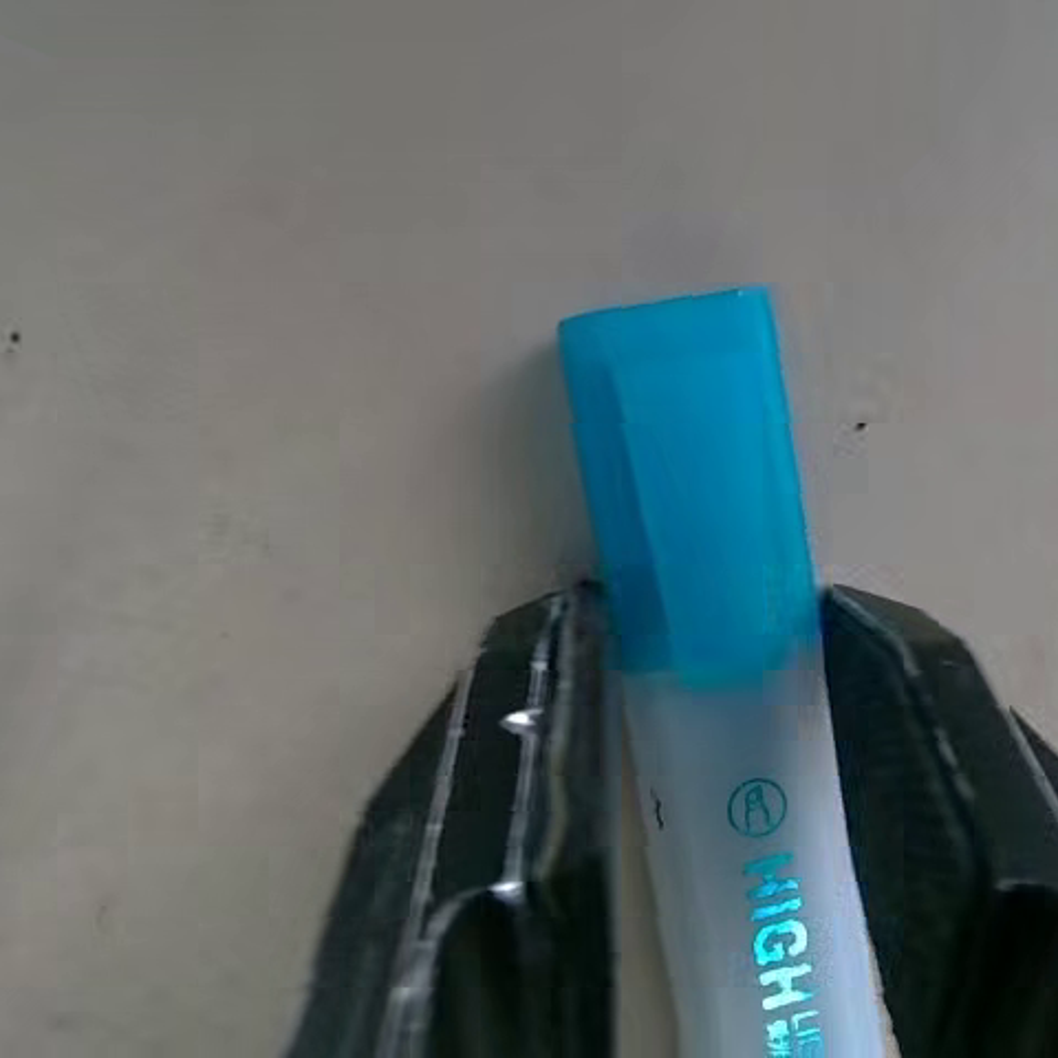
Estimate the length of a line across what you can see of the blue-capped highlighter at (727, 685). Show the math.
Real size ≈ 2.2 cm
Endpoints: (623, 702), (821, 670)
Size in pixels = √((821 - 623)² + (702 - 670)²) = 201 px
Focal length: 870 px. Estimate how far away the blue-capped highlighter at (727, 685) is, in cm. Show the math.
Distance = focal length · real size / size in pixels = 870 · 2.2 / 201 = 9.5 cm
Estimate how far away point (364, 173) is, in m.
0.09
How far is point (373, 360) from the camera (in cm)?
9.5
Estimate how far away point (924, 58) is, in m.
0.10
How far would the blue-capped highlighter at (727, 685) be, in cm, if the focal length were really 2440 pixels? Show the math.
Distance = focal length · real size / size in pixels = 2440 · 2.2 / 201 = 26.7 cm
